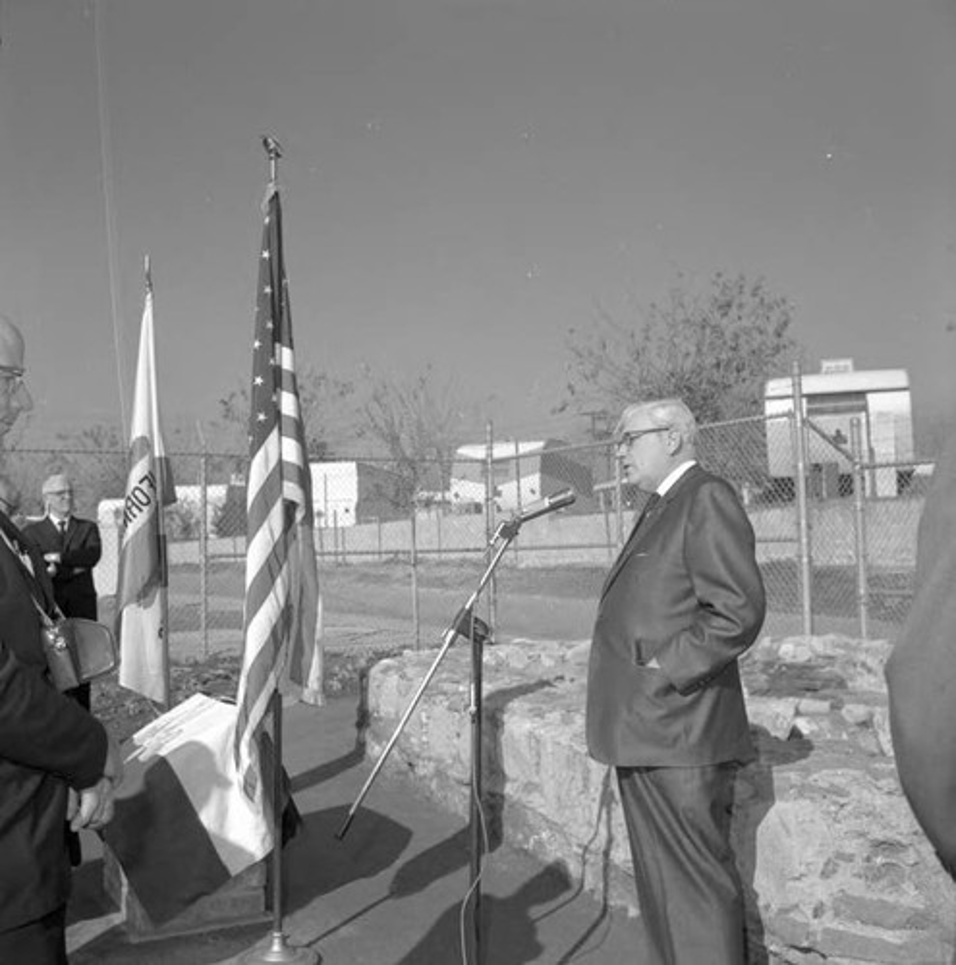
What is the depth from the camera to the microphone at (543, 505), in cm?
409.0
